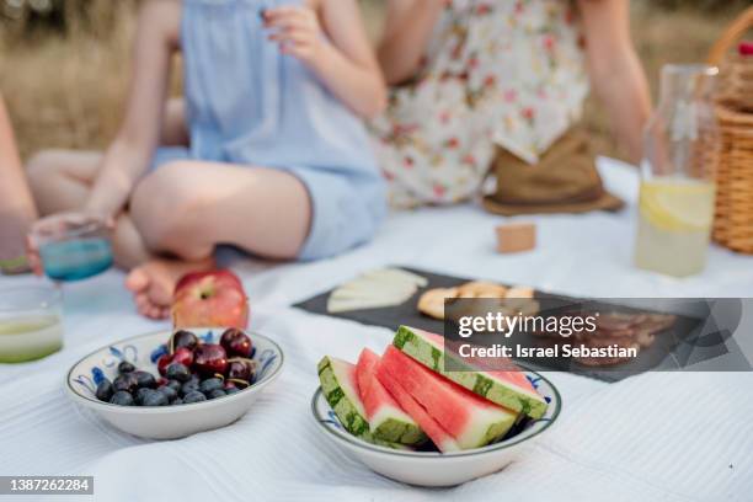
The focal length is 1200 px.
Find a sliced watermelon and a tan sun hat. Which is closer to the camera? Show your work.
Sliced watermelon: pixel (473, 379), depth ~ 88.5 cm
Tan sun hat: pixel (550, 181), depth ~ 169.3 cm
Compare the depths: 88.5 < 169.3
Answer: sliced watermelon
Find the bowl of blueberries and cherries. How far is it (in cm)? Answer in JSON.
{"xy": [175, 379], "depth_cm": 99.0}
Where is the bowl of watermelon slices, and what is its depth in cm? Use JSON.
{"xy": [430, 412], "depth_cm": 89.4}
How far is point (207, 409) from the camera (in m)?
0.962
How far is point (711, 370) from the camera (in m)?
1.089
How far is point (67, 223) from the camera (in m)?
1.394
